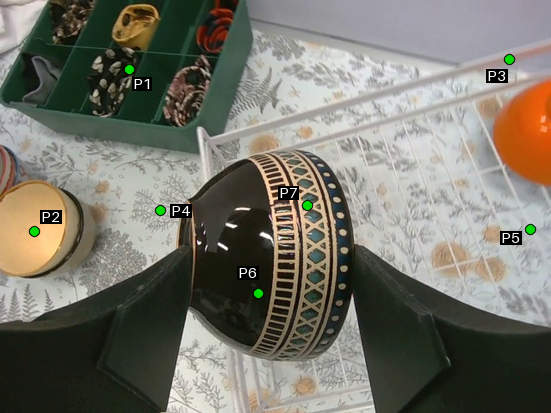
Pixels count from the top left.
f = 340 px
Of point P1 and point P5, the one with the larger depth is point P1.
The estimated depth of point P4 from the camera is 17.7 in.
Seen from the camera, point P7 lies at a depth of 5.4 in.
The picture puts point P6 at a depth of 5.2 in.
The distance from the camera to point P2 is 15.5 in.
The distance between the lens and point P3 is 12.6 in.
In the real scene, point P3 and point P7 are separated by 12.3 in, point to point.
